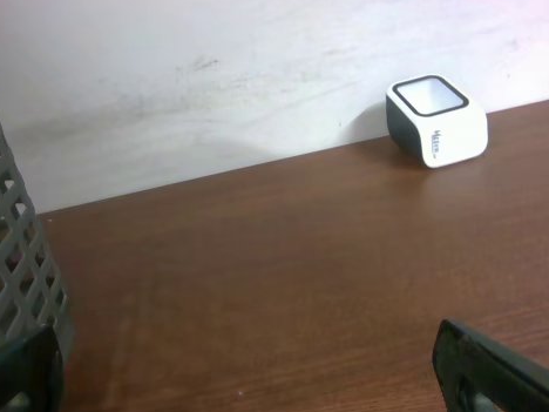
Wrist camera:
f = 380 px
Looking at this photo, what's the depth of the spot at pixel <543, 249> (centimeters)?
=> about 35.0 centimeters
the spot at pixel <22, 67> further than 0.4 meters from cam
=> yep
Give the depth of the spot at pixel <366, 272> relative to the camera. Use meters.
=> about 0.364 meters
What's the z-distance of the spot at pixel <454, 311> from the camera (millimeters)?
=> about 308 millimeters
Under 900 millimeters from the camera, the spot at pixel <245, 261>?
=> yep
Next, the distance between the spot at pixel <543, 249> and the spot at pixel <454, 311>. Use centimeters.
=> about 11.4 centimeters
